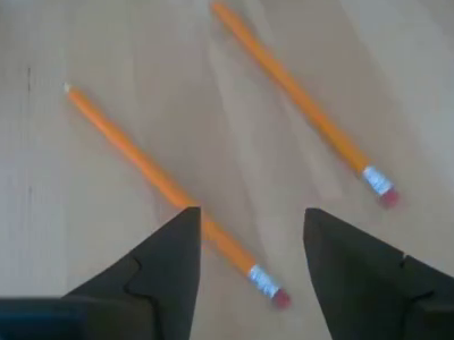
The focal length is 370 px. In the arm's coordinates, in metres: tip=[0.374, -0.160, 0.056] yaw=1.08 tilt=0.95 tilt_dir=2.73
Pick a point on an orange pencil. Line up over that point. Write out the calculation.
Orange pencil: pixel (334, 134)
Where the gripper would land: (254, 297)
Gap right in the picture ≈ 0.049 m
Gap up in the picture ≈ 0.084 m
Picture right, in the arm's axes = (cos(yaw), sin(yaw)) = (cos(1.08), sin(1.08)) = (0.471, 0.882)
Picture up, in the arm's axes = (-sin(yaw), cos(yaw)) = (-0.882, 0.471)
Move = gap right * picture right + gap up * picture up = 0.049 * (0.471, 0.882) + 0.084 * (-0.882, 0.471) = (-0.051, 0.083) m
Goal = tip + move = (0.374, -0.160) + (-0.051, 0.083) = (0.323, -0.077) m
Distance to move = sqrt((-0.051)^2 + 0.083^2) = 0.097 m
Lined up before moving (within 0.02 m)? 0.097 >= 0.02, so no
